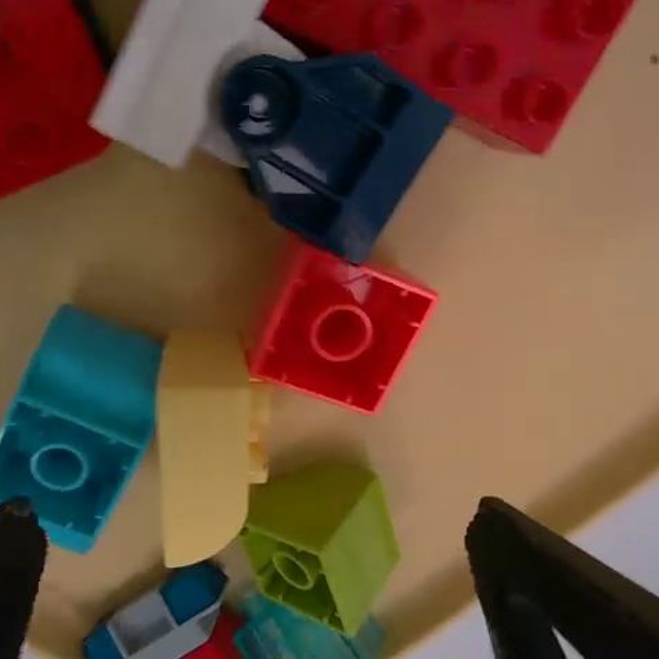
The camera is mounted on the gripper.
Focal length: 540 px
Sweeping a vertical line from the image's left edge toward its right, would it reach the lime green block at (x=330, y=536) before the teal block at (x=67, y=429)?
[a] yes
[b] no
[b] no

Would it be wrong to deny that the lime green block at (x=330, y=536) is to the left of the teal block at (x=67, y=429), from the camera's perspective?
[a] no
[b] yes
[a] no

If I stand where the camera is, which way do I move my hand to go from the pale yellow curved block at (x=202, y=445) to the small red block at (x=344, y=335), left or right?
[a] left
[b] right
[b] right

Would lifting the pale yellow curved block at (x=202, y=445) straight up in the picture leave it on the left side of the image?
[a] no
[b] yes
[b] yes

